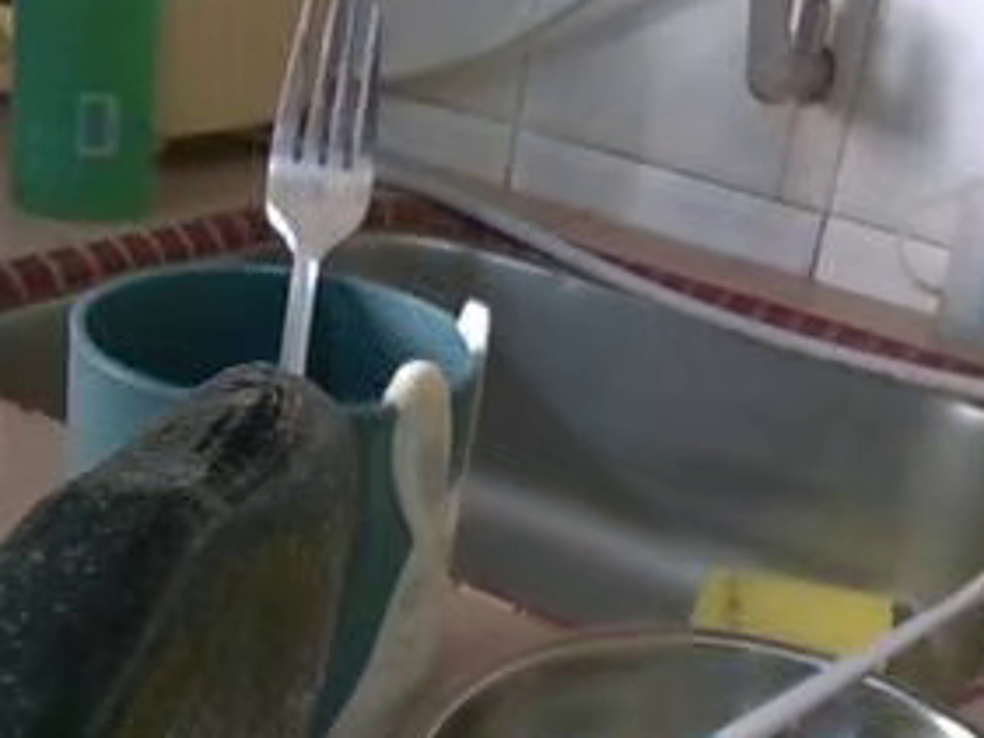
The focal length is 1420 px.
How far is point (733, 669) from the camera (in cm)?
33.3
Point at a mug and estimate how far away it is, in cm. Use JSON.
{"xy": [169, 334], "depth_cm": 30.2}
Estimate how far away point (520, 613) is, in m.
0.38
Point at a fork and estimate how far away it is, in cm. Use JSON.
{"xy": [323, 124], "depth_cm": 33.3}
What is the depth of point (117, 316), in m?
0.29
